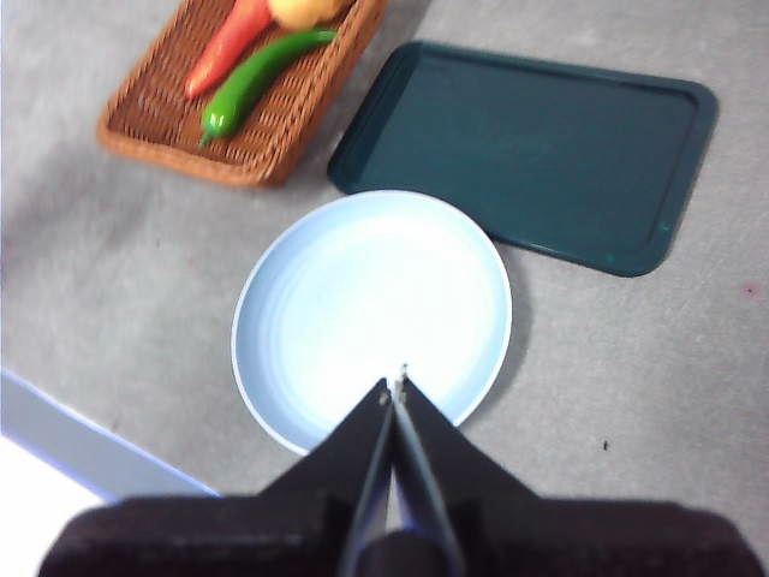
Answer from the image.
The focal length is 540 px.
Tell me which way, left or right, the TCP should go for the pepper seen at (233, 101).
Left
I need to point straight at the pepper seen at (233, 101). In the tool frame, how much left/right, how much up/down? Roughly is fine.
Left 14 cm / up 5 cm
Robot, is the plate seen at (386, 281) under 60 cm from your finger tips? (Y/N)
Y
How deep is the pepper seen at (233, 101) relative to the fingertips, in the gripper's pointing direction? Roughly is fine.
39 cm
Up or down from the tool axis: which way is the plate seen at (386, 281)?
Down
